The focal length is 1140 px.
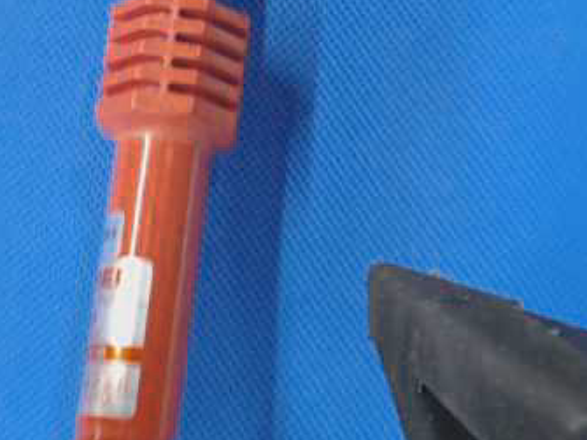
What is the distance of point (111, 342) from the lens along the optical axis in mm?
171

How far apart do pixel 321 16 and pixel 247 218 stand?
39 millimetres

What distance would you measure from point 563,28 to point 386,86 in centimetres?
3.2

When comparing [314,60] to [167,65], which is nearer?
[167,65]

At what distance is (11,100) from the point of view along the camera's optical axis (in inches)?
8.05

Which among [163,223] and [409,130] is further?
[409,130]

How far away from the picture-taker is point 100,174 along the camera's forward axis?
7.97 inches

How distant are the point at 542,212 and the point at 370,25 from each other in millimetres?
44

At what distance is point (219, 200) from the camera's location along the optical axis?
0.201m

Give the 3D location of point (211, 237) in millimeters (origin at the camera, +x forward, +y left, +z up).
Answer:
(200, 14, -3)

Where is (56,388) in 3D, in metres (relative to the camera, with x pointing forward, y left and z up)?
(0.196, 0.041, -0.029)

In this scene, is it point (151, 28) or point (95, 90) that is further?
point (95, 90)

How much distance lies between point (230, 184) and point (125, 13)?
0.037 meters

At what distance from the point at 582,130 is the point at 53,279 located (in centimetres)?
9.6

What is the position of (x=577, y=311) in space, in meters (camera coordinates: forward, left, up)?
(0.197, -0.047, -0.015)

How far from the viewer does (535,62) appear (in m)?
0.204

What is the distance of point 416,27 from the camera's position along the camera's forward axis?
20.6 cm

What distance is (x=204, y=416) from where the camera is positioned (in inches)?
7.66

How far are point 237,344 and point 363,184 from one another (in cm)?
3.5

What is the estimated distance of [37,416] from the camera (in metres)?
0.195

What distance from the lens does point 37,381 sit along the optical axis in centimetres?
19.6
